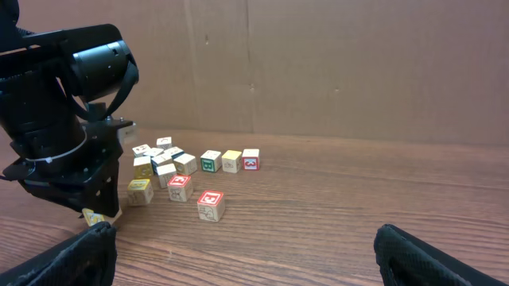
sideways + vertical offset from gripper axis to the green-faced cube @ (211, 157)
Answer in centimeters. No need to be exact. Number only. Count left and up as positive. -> [8, -16]
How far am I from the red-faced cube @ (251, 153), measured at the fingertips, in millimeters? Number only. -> 395
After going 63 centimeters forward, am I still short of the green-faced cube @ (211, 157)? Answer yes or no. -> No
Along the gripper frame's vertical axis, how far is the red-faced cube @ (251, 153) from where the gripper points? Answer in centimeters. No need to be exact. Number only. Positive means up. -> -15
